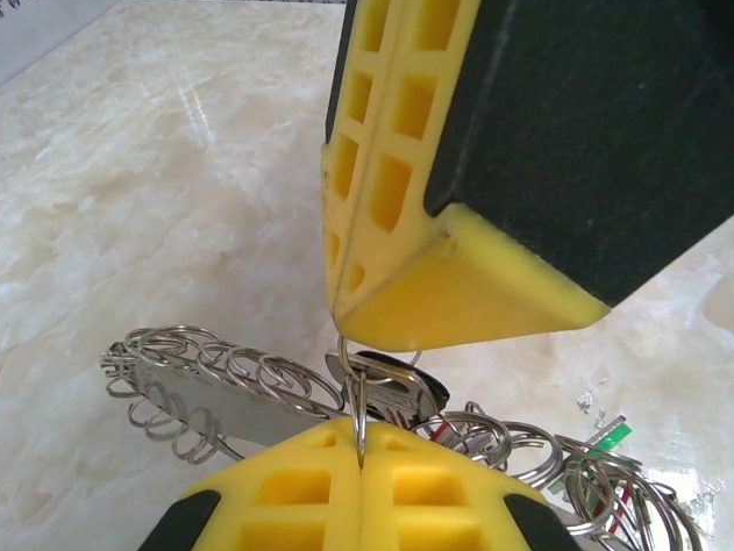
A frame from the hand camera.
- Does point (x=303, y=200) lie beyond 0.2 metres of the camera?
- yes
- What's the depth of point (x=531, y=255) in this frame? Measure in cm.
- 5.6 centimetres
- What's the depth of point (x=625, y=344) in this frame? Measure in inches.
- 9.1 inches
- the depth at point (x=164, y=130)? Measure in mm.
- 386 millimetres
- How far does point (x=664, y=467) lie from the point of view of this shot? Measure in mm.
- 194 millimetres
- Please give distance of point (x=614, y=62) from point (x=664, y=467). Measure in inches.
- 8.1 inches
